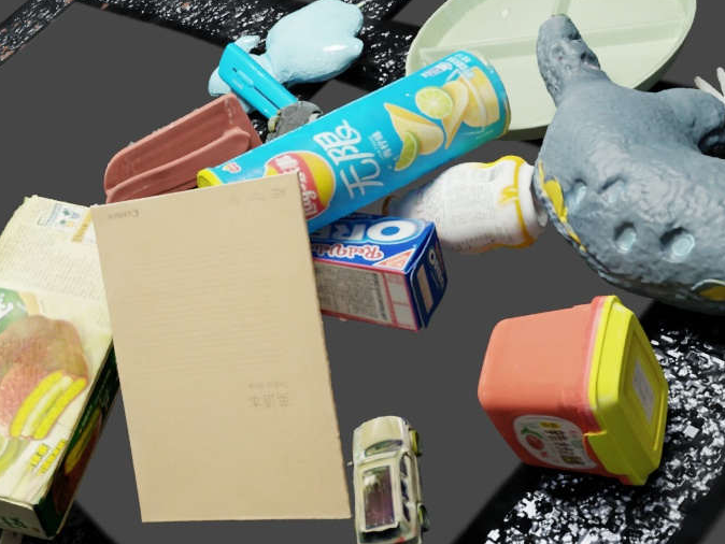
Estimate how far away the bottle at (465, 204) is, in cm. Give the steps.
Opposite edges: (384, 211), (532, 187)
Real size across the view ≈ 10.3 cm
Apparent size = √((532 − 384)² + (211 − 187)²) = 150 px
Focal length ≈ 990 px
Depth = focal length × real size ÷ apparent size = 990 × 10.3 ÷ 150 = 68.0 cm
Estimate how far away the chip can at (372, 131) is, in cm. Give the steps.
Opposite edges: (198, 186), (477, 56)
Real size across the view ≈ 20.9 cm
Apparent size = √((477 − 198)² + (186 − 56)²) = 308 px
Depth = focal length × real size ÷ apparent size = 990 × 20.9 ÷ 308 = 67.2 cm
